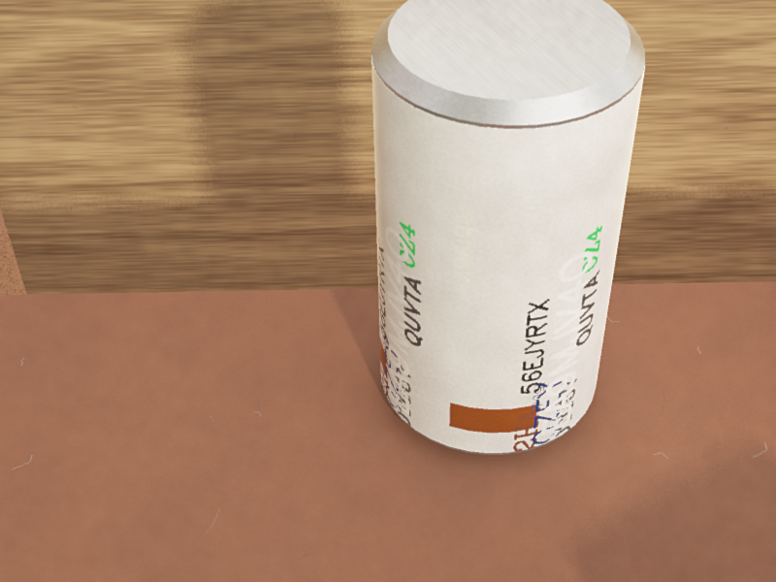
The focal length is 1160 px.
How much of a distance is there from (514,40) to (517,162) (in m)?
0.033

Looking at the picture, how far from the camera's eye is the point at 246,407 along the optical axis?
35.5 cm

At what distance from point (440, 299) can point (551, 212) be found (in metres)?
0.040

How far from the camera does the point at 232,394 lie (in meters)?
0.359

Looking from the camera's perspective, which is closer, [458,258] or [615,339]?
[458,258]

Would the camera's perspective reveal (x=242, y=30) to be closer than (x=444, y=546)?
No

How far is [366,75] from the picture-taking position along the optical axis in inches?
25.03

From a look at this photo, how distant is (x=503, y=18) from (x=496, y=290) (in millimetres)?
67

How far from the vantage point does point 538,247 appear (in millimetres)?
282

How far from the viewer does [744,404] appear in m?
0.353

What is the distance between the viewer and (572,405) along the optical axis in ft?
1.093

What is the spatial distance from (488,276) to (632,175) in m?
0.418

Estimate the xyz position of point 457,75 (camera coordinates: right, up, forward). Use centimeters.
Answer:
(1.6, 4.9, 26.6)

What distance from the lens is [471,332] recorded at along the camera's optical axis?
302 millimetres

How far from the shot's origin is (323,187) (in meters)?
0.688

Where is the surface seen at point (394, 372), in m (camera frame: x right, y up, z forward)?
(0.002, -0.024, 0.336)

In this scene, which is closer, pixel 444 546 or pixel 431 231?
pixel 431 231

